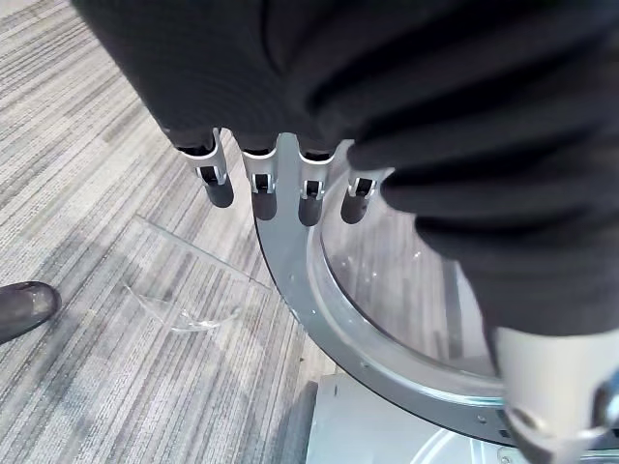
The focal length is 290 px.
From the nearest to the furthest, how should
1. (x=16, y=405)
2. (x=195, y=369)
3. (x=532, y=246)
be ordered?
1. (x=532, y=246)
2. (x=16, y=405)
3. (x=195, y=369)

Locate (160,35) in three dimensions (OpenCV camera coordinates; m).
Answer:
(-0.031, -0.041, 0.058)

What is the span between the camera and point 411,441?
1.236ft

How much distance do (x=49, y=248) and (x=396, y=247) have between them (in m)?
0.494

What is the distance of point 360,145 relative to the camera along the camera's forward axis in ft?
0.244

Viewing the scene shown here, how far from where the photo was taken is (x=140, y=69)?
0.066 meters

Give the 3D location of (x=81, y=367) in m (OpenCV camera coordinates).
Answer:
(-0.324, 0.174, 0.402)

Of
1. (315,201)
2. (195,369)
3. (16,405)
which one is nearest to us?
(315,201)

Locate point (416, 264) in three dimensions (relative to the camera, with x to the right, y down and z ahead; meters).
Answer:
(0.085, 0.020, 0.251)

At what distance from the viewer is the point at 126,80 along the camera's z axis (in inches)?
23.79

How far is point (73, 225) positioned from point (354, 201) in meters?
0.499

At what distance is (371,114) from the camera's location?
6.4 cm

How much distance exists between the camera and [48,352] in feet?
1.272

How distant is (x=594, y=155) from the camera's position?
1.81 inches

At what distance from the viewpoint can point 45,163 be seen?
0.466m

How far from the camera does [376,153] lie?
0.071 metres

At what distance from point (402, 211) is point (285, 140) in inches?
3.86

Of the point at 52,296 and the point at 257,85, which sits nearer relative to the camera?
the point at 257,85

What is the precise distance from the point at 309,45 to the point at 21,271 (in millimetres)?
538

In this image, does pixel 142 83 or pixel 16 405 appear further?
pixel 16 405

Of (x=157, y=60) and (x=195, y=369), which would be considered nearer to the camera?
(x=157, y=60)

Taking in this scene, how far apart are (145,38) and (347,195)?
0.114 metres

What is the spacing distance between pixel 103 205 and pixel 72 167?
8.0cm
